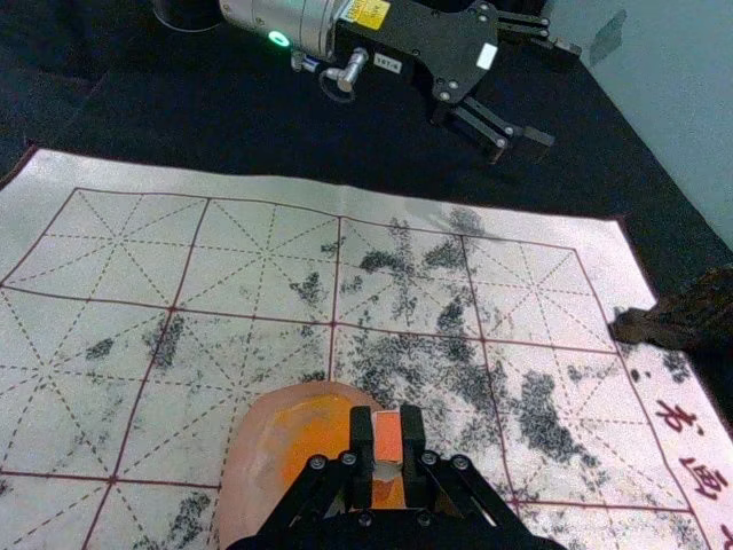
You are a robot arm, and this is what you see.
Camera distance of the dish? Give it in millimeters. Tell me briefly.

Relative to the camera, the dish sits at a depth of 212 mm.

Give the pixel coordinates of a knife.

I don't see the knife anywhere in the frame.

